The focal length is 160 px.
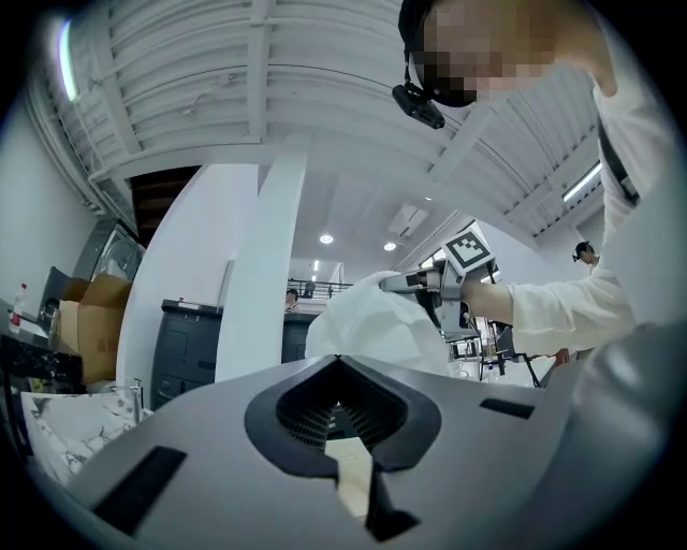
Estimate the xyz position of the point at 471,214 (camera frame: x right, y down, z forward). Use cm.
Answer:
(189.7, -89.2, 193.0)

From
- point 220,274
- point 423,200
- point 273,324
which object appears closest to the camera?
point 273,324

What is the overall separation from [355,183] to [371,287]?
18.510 feet

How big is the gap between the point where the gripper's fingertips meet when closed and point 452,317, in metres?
0.181

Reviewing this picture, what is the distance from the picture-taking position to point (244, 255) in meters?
0.652

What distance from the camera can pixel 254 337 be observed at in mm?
532

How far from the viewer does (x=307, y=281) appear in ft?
24.158

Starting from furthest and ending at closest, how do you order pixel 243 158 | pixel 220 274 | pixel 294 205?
pixel 220 274 > pixel 243 158 > pixel 294 205

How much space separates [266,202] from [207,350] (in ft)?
2.946

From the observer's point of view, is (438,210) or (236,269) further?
(438,210)

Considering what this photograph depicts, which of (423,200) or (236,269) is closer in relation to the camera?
(236,269)

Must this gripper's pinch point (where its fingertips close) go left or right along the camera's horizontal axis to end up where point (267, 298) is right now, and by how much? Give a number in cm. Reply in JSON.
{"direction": "left", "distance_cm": 30.9}

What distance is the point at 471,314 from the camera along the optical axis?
0.653 ft

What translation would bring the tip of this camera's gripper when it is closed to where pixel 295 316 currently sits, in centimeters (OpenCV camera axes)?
(-26.8, 17.6, 74.1)

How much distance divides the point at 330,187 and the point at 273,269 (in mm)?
5470

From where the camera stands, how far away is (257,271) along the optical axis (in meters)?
0.640

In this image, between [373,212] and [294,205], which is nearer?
[294,205]

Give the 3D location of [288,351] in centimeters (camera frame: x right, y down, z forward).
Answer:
(-29.4, 41.5, 79.4)

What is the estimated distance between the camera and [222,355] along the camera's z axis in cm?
47.1

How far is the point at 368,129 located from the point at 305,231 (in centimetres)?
585.5

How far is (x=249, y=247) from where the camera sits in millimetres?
673

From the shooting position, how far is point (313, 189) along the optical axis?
17.316ft

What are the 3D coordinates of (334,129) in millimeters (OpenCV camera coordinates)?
(-85, -1422, 1263)

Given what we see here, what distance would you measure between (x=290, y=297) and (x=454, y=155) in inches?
115.97

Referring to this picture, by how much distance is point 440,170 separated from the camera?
4.975 feet

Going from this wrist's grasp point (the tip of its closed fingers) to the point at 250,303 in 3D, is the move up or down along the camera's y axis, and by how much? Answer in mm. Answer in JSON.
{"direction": "down", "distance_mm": 60}

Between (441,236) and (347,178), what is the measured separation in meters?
4.352
